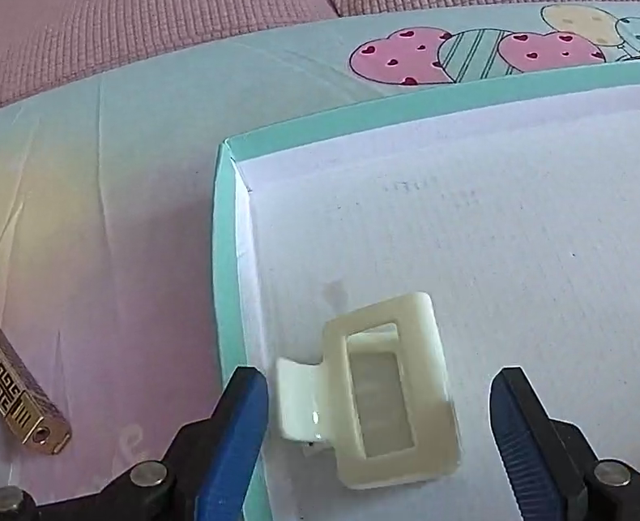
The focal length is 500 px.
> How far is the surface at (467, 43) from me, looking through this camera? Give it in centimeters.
25.1 centimeters
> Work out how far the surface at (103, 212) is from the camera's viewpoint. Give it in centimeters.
22.3 centimeters
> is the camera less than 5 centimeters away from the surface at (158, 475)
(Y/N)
N
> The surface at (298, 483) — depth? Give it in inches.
5.7 inches
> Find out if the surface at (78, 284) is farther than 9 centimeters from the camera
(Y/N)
Y
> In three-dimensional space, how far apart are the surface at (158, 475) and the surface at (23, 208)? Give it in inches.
8.6 inches
